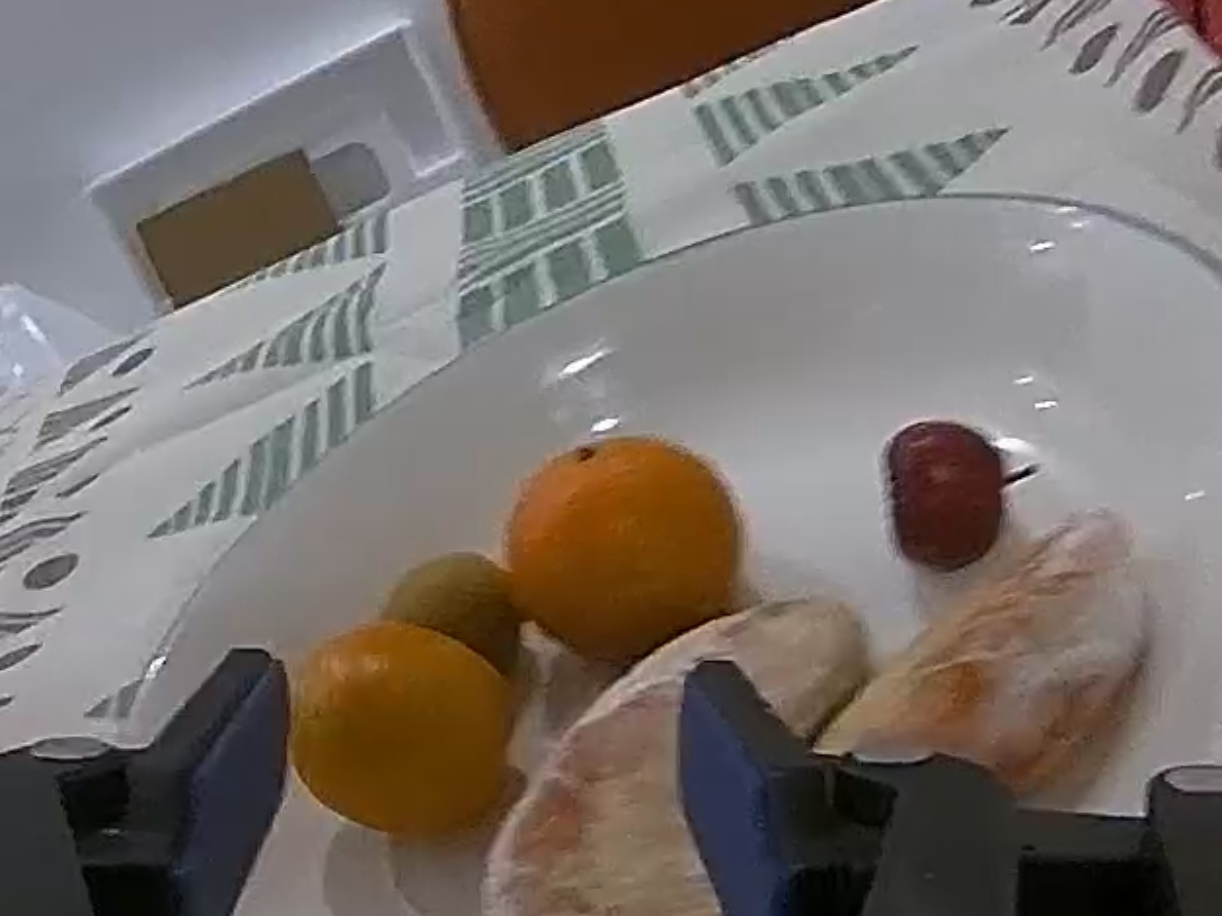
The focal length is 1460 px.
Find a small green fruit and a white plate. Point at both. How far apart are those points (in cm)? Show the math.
Small green fruit: at (457, 607), depth ≈ 26.1 cm
White plate: at (1178, 320), depth ≈ 21.4 cm
Offset across the image ≈ 12.6 cm
Depth offset = 26.1 - 21.4 = 4.7 cm
Straight-line distance = sqrt(offset across the image^2 + depth offset^2) = sqrt(12.6^2 + 4.7^2) = 13.4 cm
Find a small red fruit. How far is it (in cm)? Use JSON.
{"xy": [948, 490], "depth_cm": 22.9}
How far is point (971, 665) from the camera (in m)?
0.189
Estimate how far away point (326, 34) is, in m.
1.725
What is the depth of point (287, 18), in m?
1.721
